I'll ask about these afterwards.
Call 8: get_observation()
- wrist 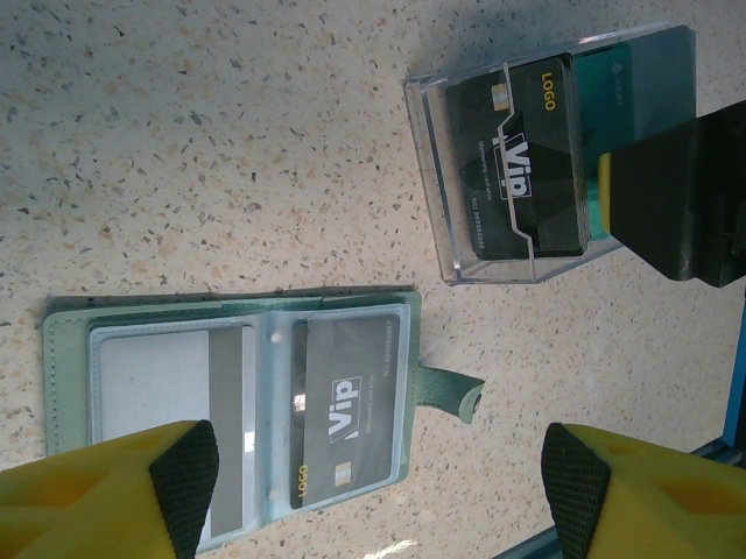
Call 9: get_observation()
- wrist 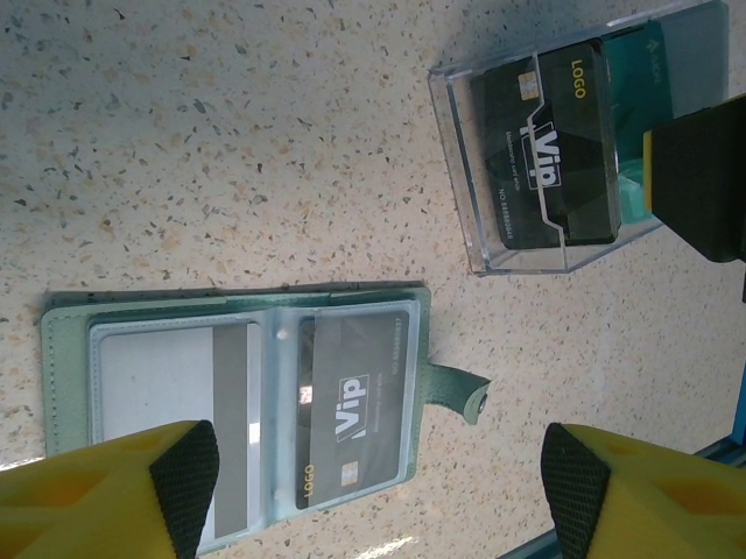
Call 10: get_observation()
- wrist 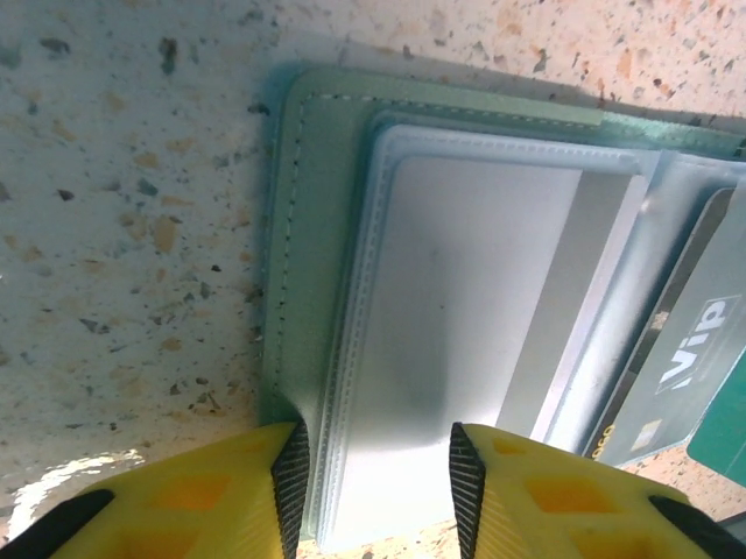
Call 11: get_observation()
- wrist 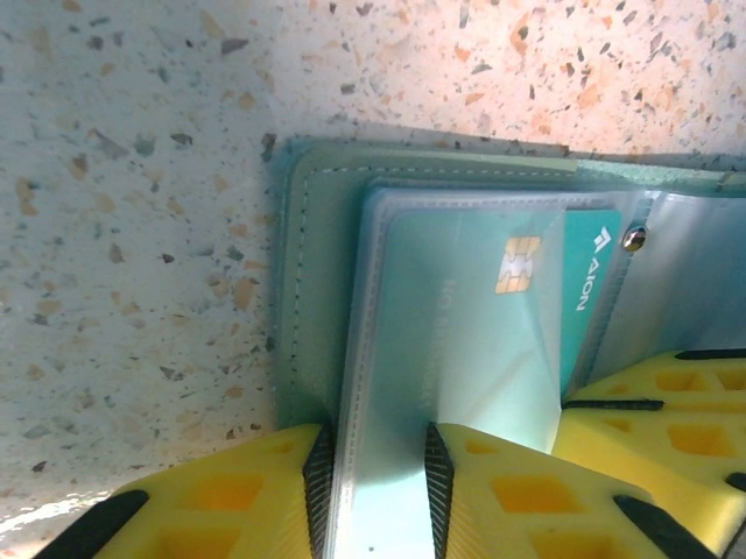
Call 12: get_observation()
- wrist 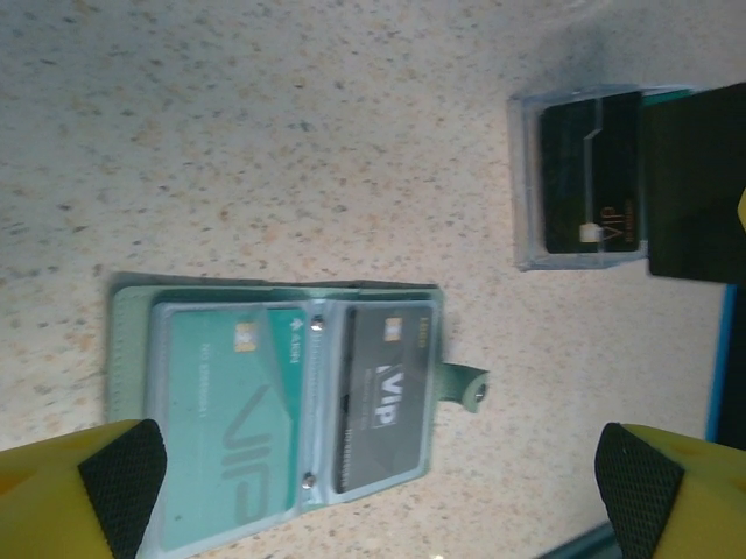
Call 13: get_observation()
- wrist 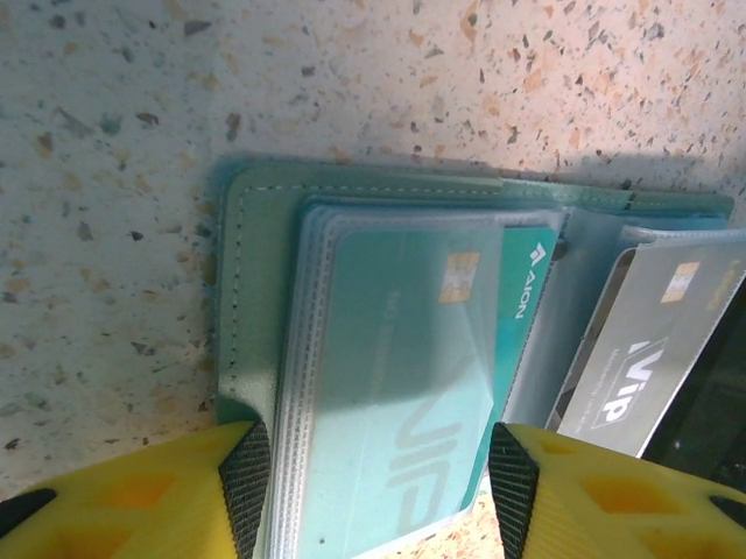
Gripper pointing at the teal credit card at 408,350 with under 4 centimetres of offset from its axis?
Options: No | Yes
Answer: Yes
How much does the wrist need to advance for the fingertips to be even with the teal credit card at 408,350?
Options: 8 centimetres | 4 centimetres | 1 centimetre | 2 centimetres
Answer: 1 centimetre
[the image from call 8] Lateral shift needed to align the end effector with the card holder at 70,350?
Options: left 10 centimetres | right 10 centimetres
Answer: left 10 centimetres
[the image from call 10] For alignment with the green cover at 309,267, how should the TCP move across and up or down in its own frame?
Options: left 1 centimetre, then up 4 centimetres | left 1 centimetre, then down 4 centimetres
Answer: left 1 centimetre, then up 4 centimetres
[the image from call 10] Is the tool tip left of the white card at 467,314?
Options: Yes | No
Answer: Yes
